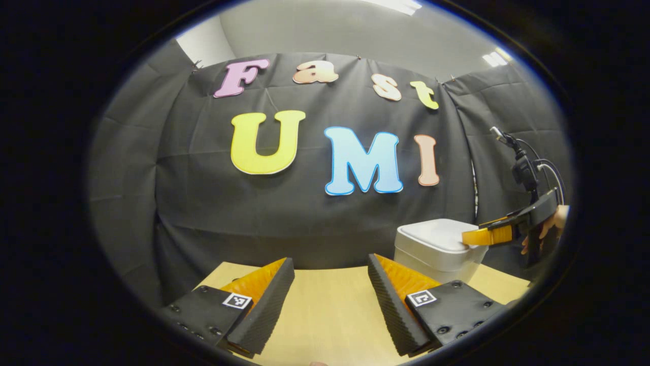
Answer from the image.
(1) Is the bin seen at [434, 249] or the spot at pixel [405, 229] the nearer one?
Solution: the bin seen at [434, 249]
(2) Is the gap between the camera and the spot at pixel [378, 233] smaller than 50 inches? Yes or no?
Solution: yes
(3) What's the camera depth reading for the spot at pixel [321, 221] (inches)?
Solution: 26.4 inches
(4) The bin seen at [434, 249] is how far from the spot at pixel [378, 233] (inches)?
Solution: 18.7 inches
(5) Find the depth of the spot at pixel [370, 201]. Measure in inches.
Solution: 27.4 inches
(6) The spot at pixel [391, 220] — depth (inches)?
Solution: 27.9 inches
(7) Please give distance of the spot at pixel [391, 220] from the spot at pixel [209, 276]. Measure in inches.
Solution: 34.8 inches
